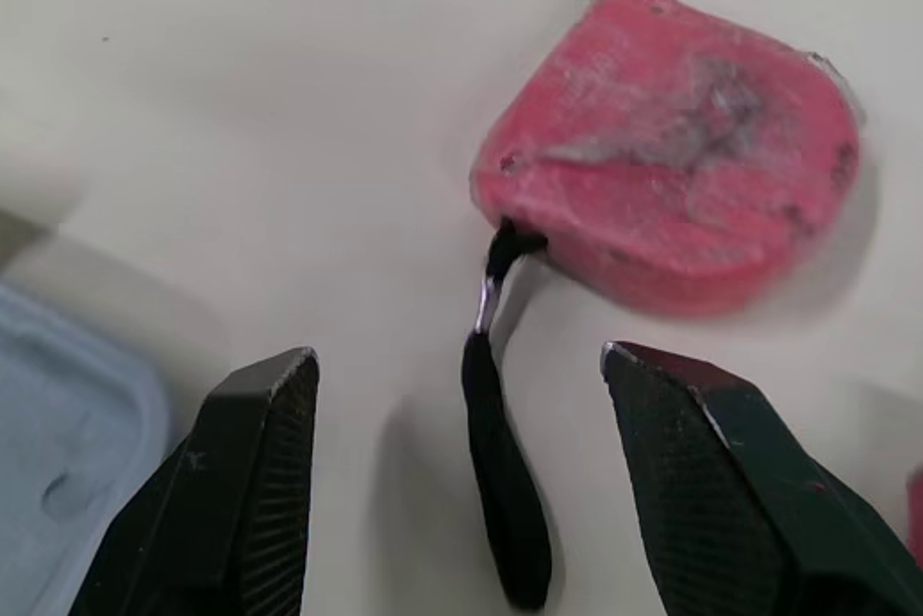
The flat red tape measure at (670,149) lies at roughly 0.120 metres from the camera.
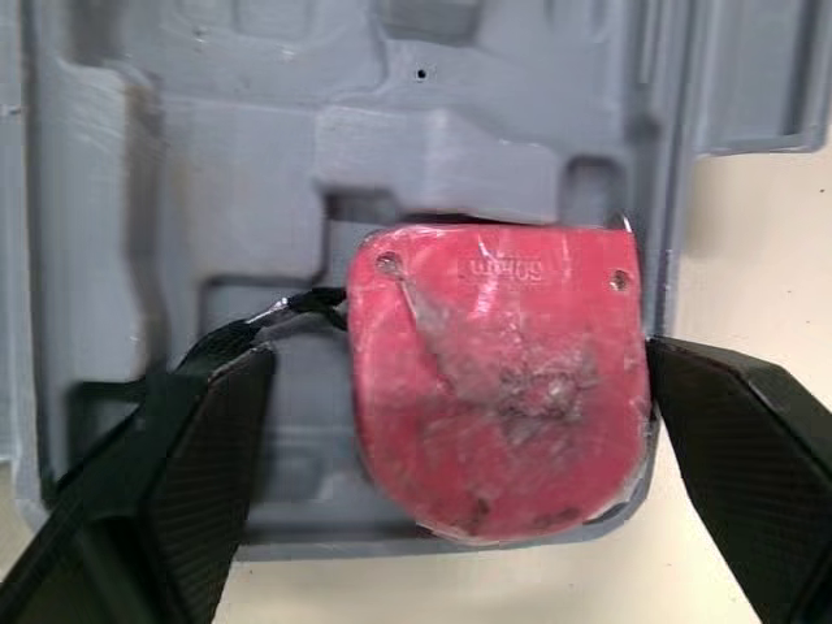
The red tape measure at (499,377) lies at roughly 0.086 metres from the camera.
